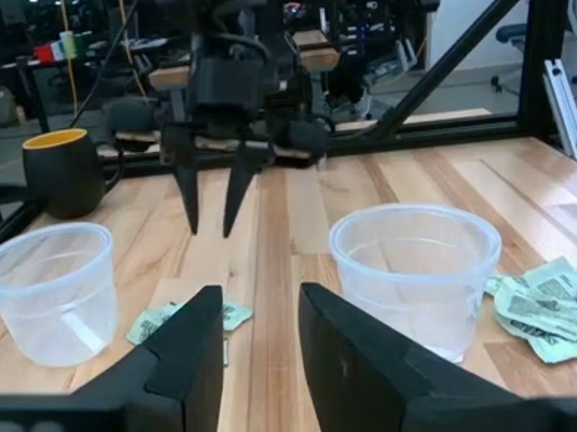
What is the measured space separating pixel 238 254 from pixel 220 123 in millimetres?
164

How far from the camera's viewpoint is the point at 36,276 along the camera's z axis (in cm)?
37.4

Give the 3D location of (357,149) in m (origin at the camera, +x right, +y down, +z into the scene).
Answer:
(0.104, -0.103, 0.767)

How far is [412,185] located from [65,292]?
449 millimetres

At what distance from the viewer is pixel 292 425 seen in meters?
0.300

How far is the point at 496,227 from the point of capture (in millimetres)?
512

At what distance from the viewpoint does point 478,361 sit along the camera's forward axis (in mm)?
342

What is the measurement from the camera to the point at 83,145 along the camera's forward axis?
595 millimetres

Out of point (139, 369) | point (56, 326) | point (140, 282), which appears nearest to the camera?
point (139, 369)

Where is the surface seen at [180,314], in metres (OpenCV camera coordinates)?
(-0.020, 0.018, 0.086)

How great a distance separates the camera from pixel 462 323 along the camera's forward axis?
0.314 meters

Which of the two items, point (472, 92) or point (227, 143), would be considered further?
point (472, 92)

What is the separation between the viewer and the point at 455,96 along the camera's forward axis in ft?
12.895

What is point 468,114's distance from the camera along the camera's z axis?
85.8 cm

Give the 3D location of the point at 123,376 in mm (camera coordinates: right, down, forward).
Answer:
(-22, 22, 61)

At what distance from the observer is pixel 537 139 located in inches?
29.77

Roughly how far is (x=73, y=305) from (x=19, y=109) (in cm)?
497.6

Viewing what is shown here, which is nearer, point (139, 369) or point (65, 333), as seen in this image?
point (139, 369)

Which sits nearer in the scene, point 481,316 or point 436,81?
point 481,316

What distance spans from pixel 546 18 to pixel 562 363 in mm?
543

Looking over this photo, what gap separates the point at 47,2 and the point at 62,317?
15.220 ft

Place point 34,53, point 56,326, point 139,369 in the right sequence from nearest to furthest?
1. point 139,369
2. point 56,326
3. point 34,53

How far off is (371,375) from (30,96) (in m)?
5.053
